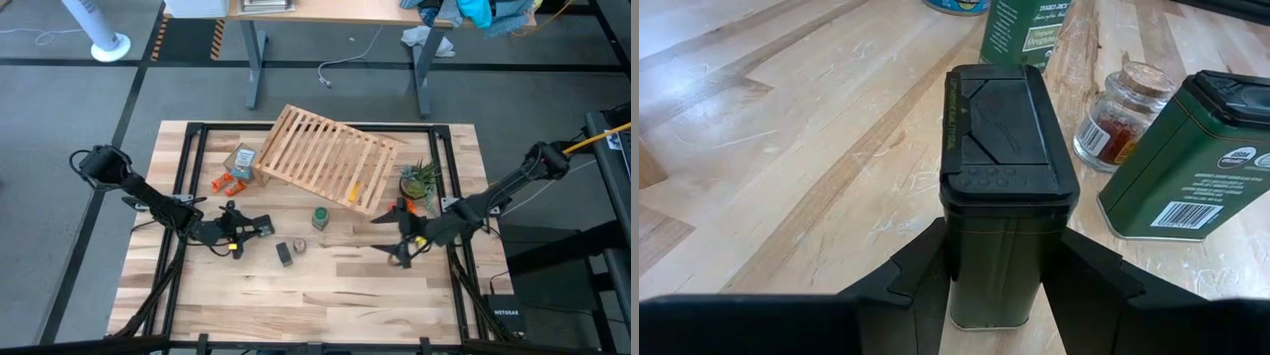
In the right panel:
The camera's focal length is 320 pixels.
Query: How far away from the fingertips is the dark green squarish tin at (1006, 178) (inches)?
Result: 1.8in
